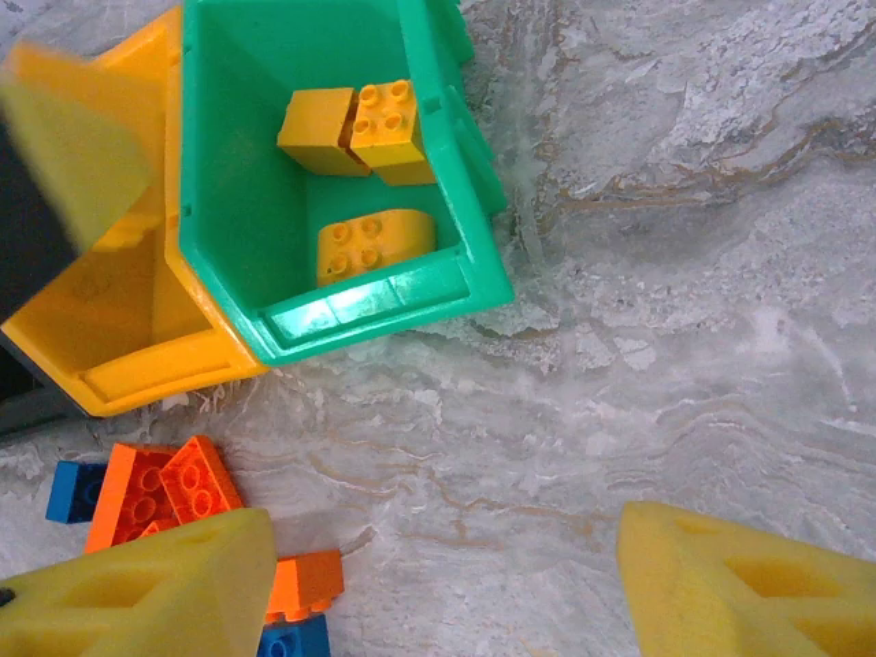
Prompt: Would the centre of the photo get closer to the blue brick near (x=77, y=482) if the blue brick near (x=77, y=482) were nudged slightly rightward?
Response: yes

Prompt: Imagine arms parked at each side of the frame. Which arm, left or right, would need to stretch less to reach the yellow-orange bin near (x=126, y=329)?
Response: left

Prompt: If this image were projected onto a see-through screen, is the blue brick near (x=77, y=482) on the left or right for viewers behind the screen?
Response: right

